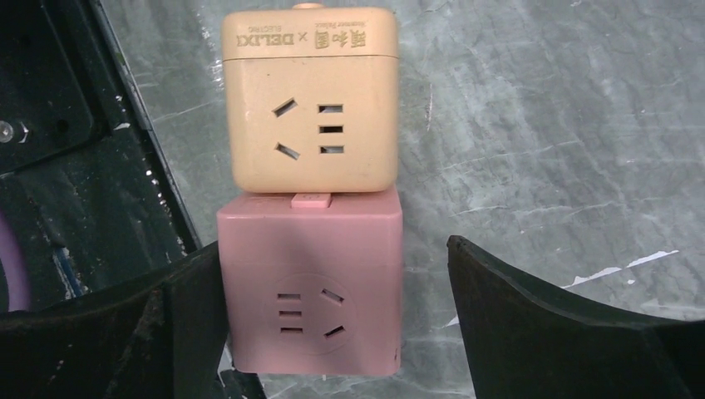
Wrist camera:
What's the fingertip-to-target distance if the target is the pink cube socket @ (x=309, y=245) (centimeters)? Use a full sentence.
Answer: From the fingertips, the distance to the pink cube socket @ (x=309, y=245) comes to 3.9 centimeters.
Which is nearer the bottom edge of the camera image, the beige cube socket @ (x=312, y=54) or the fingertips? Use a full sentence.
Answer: The fingertips are closer to the bottom edge than the beige cube socket @ (x=312, y=54).
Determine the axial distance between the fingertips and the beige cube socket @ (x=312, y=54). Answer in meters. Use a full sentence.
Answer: The beige cube socket @ (x=312, y=54) lies ahead of the gripper tips, along the gripper axis, by 0.021 meters.
